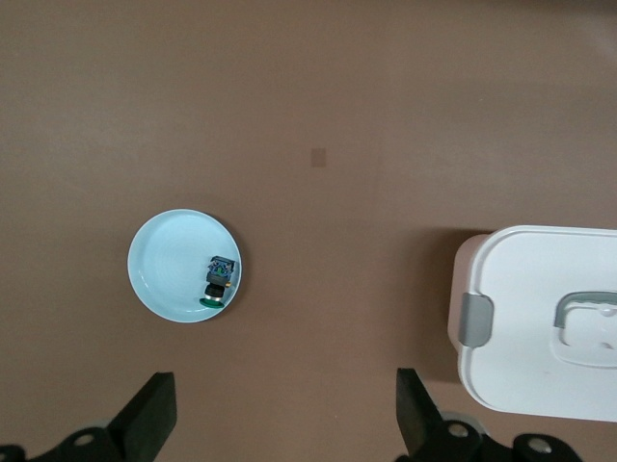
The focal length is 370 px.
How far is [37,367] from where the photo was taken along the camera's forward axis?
0.644m

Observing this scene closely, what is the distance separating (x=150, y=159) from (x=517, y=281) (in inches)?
21.86

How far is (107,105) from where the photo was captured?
58.9 cm

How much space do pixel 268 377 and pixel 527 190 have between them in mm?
519

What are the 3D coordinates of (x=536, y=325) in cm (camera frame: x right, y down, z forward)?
(27.3, 11.0, 44.9)

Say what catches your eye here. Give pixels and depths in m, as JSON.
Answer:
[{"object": "switch", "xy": [217, 280], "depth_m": 0.584}, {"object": "plate", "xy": [164, 273], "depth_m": 0.615}]

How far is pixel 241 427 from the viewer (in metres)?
0.642

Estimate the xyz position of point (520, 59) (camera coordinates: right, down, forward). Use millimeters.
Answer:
(315, -267, 559)

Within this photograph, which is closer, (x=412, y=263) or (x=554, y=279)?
(x=554, y=279)

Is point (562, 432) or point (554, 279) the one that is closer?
point (554, 279)

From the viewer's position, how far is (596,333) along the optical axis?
44.7 centimetres

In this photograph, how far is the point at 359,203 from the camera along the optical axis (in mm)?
592

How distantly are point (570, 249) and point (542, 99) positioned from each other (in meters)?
0.262

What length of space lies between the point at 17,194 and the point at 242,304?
412mm

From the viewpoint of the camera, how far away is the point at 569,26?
0.552 metres

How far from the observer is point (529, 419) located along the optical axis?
0.622 metres

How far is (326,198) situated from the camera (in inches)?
23.36
